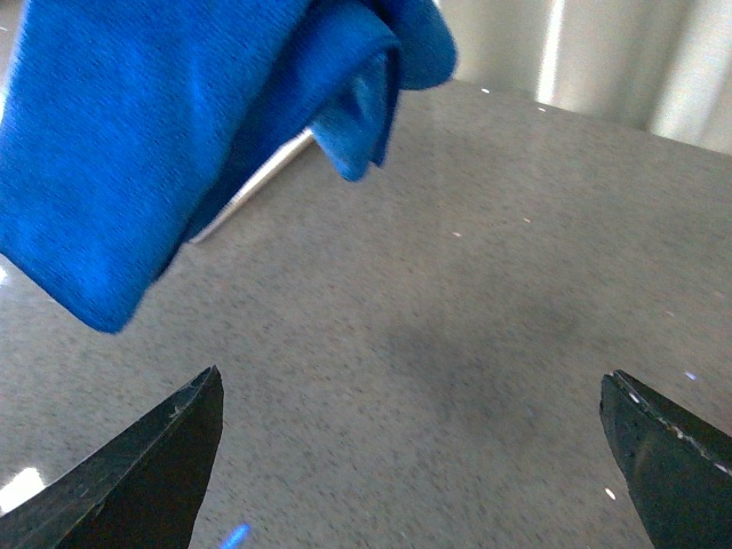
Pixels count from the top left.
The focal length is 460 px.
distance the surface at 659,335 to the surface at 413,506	231 millimeters
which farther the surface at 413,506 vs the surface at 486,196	the surface at 486,196
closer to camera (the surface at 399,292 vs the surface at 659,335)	the surface at 659,335
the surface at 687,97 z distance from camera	458 millimeters
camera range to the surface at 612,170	481 millimeters
